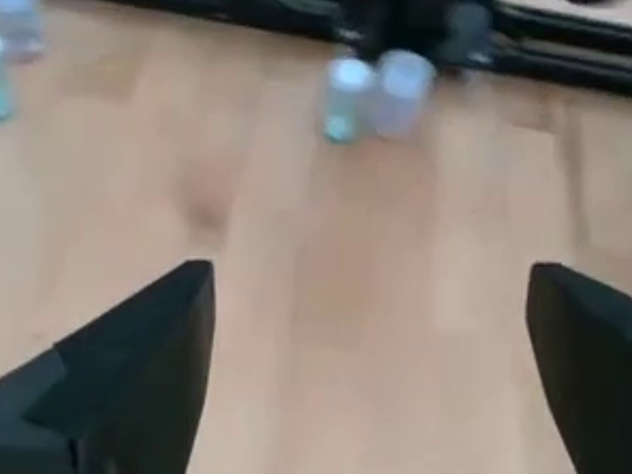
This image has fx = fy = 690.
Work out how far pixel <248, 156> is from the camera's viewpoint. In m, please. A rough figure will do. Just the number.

0.49

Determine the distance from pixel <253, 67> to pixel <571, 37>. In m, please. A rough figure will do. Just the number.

0.28

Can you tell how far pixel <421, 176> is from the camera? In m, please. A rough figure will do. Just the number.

0.51

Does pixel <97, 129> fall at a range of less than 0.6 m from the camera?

Yes

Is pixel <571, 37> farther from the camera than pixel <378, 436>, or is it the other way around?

pixel <571, 37>

